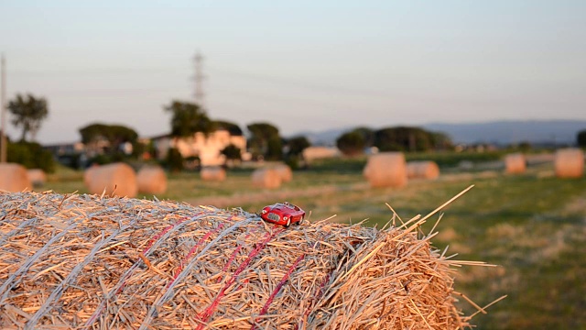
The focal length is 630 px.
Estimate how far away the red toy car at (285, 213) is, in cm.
386.3
